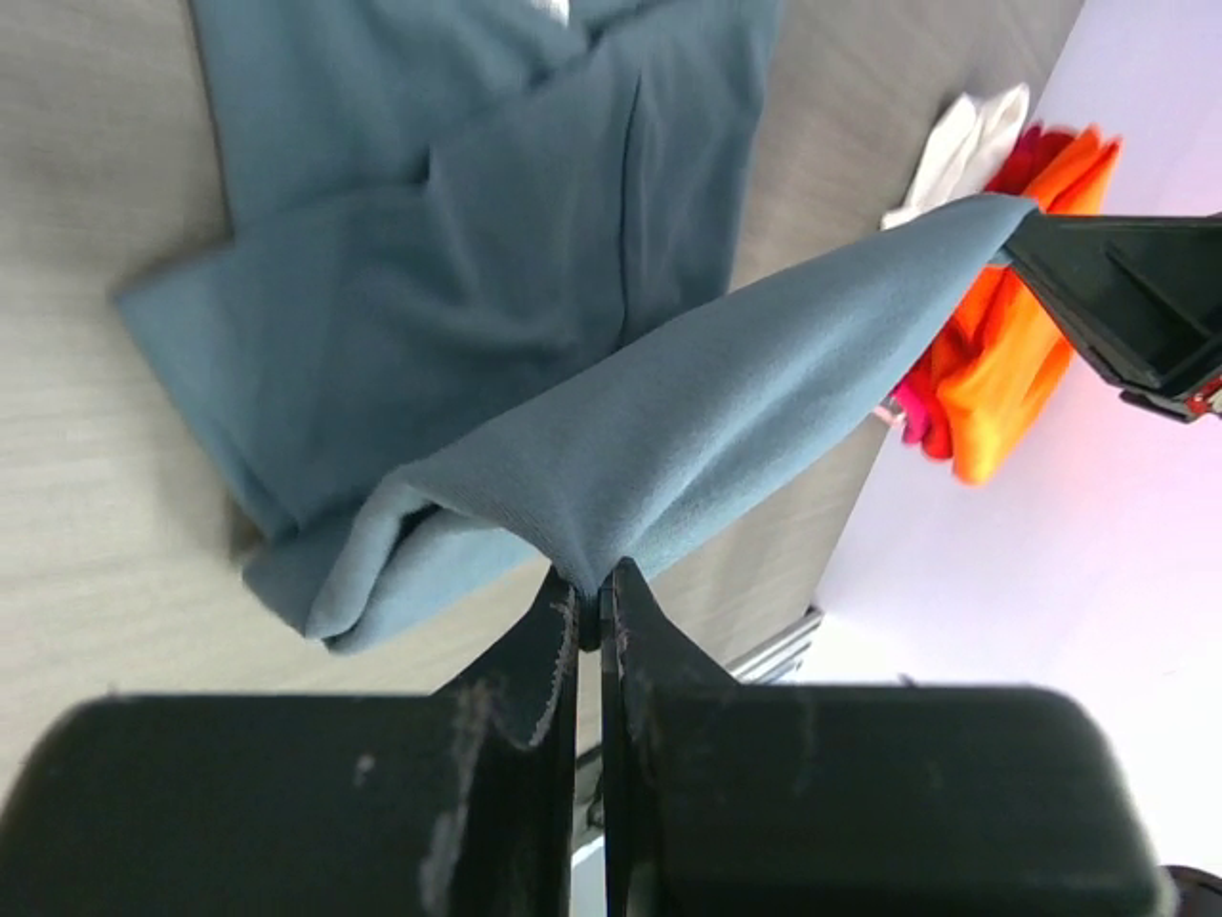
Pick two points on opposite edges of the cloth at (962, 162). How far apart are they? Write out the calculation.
Actual size ≈ 5.1 cm
Endpoints: (928, 139), (988, 180)
Size in pixels = √((988 - 928)² + (180 - 139)²) = 73 px
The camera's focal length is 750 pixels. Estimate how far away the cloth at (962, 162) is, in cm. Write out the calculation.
Distance from the camera = focal length · actual size / size in pixels = 750 · 5.1 / 73 = 52.4 cm
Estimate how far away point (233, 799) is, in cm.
3.0
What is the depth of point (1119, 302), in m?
0.277
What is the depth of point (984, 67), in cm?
52.3
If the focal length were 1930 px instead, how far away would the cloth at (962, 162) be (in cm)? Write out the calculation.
Distance from the camera = focal length · actual size / size in pixels = 1930 · 5.1 / 73 = 134.8 cm
